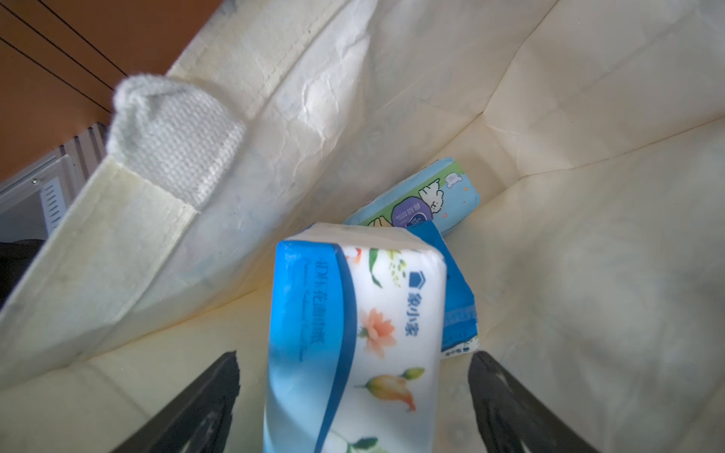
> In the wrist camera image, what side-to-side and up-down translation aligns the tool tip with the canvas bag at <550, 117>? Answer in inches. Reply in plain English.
Translate 7.4 inches right and 2.4 inches up.
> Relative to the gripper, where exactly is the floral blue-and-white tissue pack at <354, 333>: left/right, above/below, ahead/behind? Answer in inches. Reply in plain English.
That's 0.0 inches left, 0.6 inches up and 0.0 inches forward.
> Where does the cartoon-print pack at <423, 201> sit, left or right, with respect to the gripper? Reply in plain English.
Looks like right.
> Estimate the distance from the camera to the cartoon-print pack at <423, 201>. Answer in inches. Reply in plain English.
Estimated at 10.6 inches.
